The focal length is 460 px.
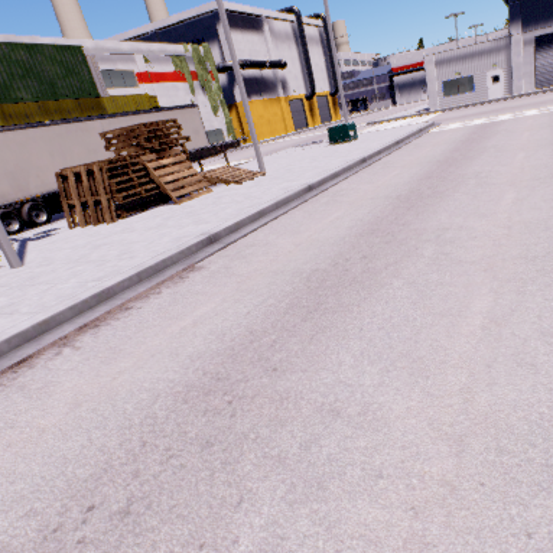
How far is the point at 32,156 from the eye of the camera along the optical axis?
21.5 metres

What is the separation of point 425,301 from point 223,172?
607 inches

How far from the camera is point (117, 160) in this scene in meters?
17.6

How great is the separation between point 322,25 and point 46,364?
87713 mm

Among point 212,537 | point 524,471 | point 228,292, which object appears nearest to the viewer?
point 524,471

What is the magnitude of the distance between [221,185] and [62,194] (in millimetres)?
5704

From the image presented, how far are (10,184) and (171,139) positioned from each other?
762cm

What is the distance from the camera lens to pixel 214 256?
9543 millimetres

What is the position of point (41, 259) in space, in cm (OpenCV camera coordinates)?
(-547, -35, 1216)

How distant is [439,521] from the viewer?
7.75 feet

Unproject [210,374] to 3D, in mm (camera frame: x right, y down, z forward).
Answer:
(-636, 1005, 4775)

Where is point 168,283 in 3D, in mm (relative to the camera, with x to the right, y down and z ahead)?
(-1795, 156, 8416)

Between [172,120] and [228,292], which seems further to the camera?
[172,120]

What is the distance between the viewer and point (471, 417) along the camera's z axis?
3.06m

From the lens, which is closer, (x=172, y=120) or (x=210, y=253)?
(x=210, y=253)

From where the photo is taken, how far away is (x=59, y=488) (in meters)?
3.66

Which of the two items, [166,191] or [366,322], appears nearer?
[366,322]

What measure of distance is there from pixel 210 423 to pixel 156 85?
1995 inches

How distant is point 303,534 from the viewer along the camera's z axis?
8.43 ft

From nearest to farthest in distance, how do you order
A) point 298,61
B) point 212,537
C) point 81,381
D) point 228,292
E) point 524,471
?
point 524,471 < point 212,537 < point 81,381 < point 228,292 < point 298,61

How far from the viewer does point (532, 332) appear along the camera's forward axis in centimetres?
388

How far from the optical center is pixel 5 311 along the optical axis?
8.13 meters

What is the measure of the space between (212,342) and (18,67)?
26213 millimetres
